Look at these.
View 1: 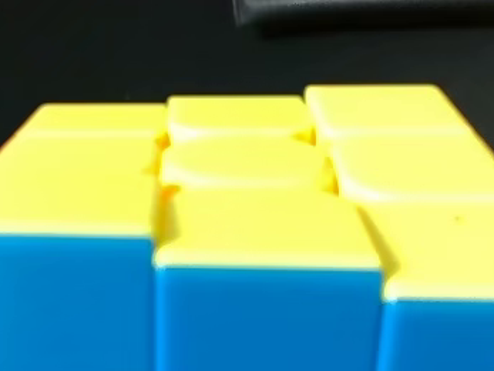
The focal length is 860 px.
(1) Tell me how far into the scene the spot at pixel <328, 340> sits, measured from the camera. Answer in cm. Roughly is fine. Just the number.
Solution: 7
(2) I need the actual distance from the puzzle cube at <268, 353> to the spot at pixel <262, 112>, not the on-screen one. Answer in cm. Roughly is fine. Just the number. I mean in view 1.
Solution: 5
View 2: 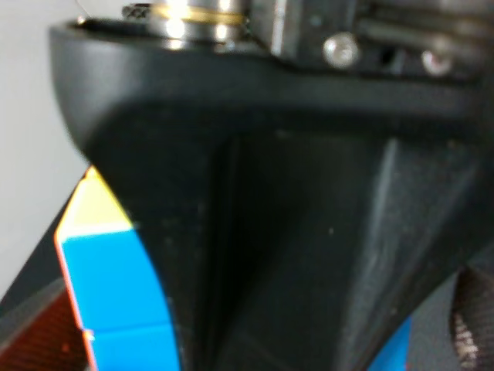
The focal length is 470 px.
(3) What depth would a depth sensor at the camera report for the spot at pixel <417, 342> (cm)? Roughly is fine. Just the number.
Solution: 34
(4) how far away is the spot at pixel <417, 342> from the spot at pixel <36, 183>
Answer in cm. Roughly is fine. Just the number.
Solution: 40
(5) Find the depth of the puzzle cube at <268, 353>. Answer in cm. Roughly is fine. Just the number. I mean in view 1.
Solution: 7
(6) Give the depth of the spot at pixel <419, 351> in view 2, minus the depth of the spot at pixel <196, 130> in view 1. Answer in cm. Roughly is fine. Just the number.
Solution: 23
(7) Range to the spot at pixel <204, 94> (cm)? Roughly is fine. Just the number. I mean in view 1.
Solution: 50
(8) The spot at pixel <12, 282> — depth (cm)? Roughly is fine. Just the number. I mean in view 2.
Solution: 49
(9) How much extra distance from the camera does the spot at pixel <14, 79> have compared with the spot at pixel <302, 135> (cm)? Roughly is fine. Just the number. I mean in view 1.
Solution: 44
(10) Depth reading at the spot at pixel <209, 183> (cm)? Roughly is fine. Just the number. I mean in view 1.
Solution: 9
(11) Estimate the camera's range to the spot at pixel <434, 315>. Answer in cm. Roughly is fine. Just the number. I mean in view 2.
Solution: 34
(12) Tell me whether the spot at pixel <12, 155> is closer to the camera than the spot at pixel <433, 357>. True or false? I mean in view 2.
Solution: false
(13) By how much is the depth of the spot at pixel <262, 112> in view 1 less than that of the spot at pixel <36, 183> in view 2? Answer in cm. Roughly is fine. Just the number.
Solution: 40
